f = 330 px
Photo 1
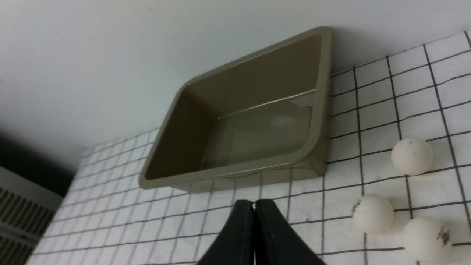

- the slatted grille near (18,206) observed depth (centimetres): 98
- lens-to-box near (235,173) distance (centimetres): 40
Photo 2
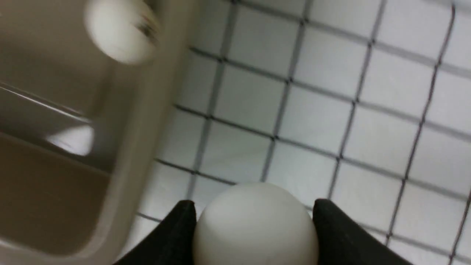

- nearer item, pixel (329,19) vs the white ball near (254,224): white ball near (254,224)
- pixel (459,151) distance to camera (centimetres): 23
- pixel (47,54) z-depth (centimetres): 23
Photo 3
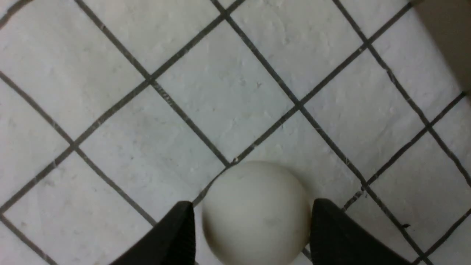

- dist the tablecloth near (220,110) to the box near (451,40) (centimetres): 11
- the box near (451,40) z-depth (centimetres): 15
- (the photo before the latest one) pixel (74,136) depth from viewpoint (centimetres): 23
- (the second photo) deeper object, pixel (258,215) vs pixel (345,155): pixel (345,155)
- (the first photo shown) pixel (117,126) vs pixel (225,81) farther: pixel (117,126)
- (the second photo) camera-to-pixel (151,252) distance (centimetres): 8
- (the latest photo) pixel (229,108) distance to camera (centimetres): 14
